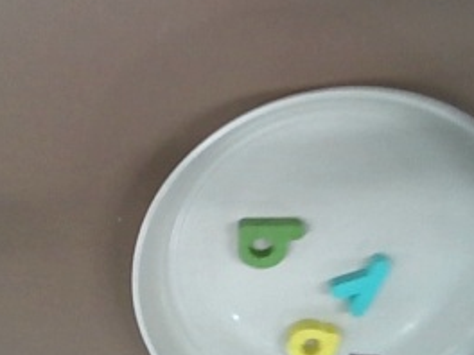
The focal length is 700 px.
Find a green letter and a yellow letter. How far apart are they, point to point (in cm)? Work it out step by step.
Green letter: pixel (268, 242), depth ≈ 34.6 cm
Yellow letter: pixel (313, 345), depth ≈ 36.6 cm
Offset across the image ≈ 6.3 cm
Depth offset = 36.6 − 34.6 = 2.0 cm
Total distance = √(offset across the image² + depth offset²) = √(6.3² + 2.0²) = 6.6 cm
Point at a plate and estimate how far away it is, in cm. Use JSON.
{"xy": [458, 151], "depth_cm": 32.1}
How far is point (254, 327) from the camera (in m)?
0.364
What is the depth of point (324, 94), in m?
0.301
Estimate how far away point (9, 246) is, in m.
0.360
